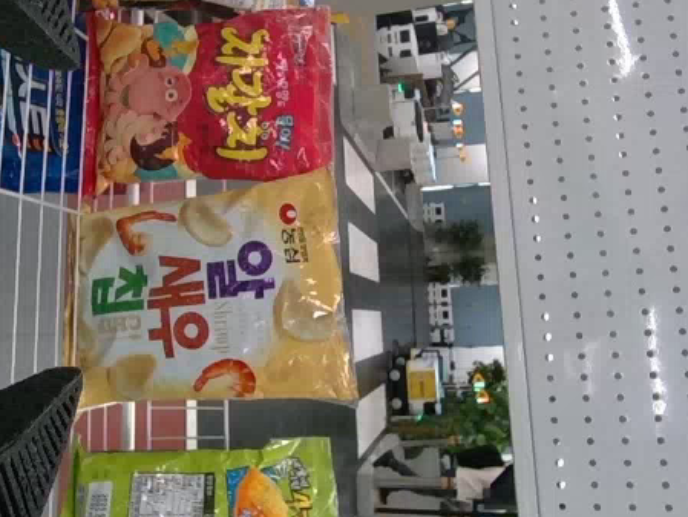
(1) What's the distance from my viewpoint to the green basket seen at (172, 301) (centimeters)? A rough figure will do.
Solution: I can't spot any green basket.
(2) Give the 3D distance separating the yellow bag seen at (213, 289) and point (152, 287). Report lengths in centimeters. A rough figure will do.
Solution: 5 cm.
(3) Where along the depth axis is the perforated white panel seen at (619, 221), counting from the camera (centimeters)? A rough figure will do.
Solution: 49 cm.
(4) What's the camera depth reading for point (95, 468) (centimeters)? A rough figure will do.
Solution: 46 cm.
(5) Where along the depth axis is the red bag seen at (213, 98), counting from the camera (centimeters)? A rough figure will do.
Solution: 51 cm.
